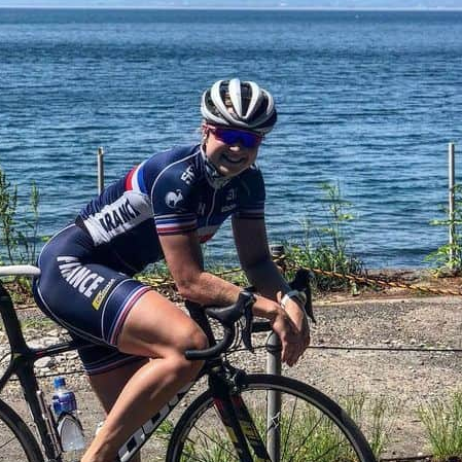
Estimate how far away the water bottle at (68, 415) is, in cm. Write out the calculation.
Endpoints: (56, 376), (75, 454)
True size: about 29.9 cm
Size in pixels = sqrt((75 - 56)^2 + (454 - 376)^2) = 80 px
Focal length: about 1420 px
Distance from the camera = focal length * true size / size in pixels = 1420 * 29.9 / 80 = 530.7 cm
